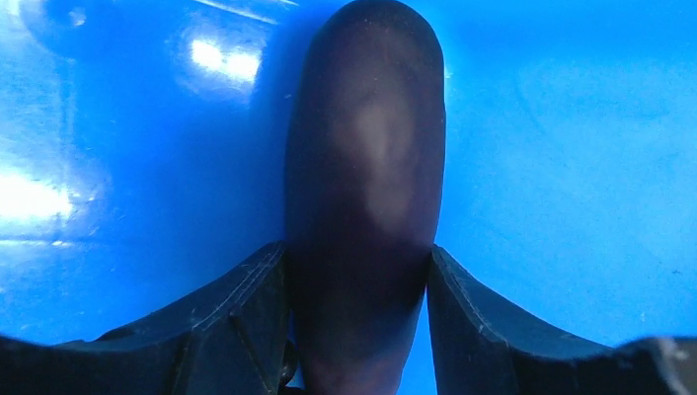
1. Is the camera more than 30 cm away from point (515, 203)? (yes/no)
no
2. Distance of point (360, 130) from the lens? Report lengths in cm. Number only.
10.5
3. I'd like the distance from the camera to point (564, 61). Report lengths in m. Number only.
0.120
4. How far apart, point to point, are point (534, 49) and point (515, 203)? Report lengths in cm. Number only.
4.8
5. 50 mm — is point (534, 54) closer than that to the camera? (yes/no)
no
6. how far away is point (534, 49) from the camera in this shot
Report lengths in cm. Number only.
12.5
